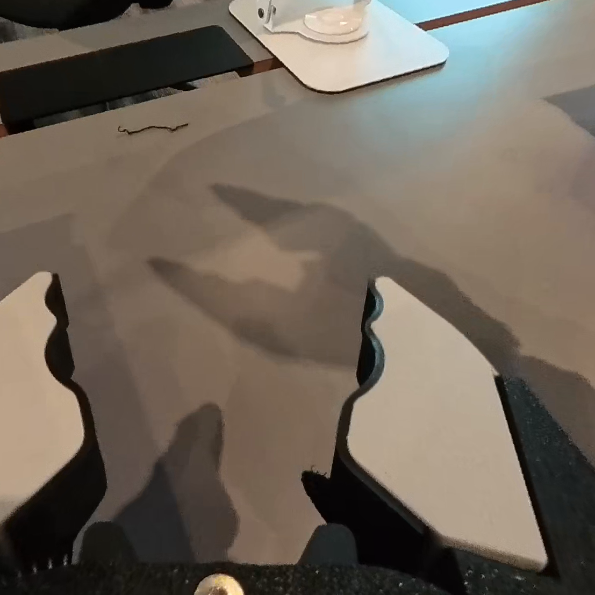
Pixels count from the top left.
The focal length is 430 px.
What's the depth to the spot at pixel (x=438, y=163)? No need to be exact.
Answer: about 0.39m
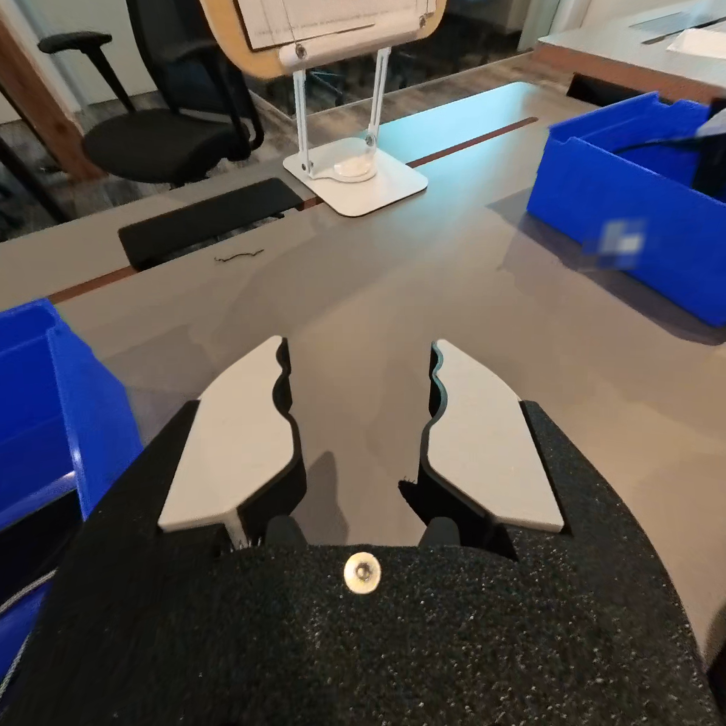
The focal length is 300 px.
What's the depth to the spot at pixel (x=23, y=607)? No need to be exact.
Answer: about 0.20m
